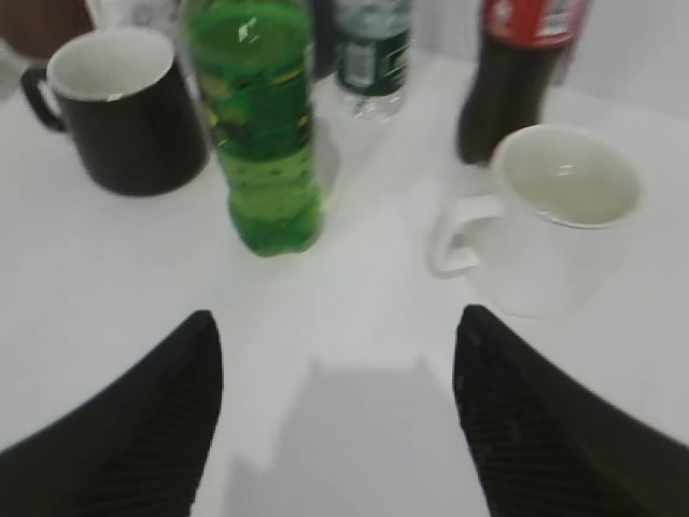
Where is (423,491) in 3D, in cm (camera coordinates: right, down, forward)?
(3.7, 12.1, 25.5)

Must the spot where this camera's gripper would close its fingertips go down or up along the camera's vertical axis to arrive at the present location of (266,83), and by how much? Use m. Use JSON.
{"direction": "up", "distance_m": 0.094}

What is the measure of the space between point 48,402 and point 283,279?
141 millimetres

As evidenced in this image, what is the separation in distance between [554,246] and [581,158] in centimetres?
6.8

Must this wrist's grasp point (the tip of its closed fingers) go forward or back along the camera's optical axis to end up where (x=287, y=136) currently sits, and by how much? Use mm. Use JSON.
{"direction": "forward", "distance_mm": 143}

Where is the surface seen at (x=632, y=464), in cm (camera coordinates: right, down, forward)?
(3.4, 2.7, 6.4)

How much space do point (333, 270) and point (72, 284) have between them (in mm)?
160

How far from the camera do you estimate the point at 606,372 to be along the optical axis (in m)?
0.290

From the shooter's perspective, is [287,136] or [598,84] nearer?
[287,136]

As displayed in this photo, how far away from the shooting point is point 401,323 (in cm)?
30.9

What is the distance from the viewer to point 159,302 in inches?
12.54

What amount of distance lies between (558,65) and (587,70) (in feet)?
0.456

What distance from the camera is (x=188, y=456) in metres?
0.098

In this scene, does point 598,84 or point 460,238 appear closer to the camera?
point 460,238

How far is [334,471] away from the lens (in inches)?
10.26

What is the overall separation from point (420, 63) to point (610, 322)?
28.1cm

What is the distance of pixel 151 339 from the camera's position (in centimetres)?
30.4

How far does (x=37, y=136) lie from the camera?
16.17 inches

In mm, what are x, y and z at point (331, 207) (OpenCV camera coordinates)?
(-11, -22, 366)

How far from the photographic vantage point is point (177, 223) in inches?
14.02

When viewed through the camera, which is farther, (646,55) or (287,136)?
(646,55)

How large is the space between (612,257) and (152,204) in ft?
1.003

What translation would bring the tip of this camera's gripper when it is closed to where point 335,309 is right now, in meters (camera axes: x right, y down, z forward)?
(-0.006, 0.017, 0.194)

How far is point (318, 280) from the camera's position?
32.8cm

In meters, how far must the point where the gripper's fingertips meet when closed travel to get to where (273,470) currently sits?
0.169
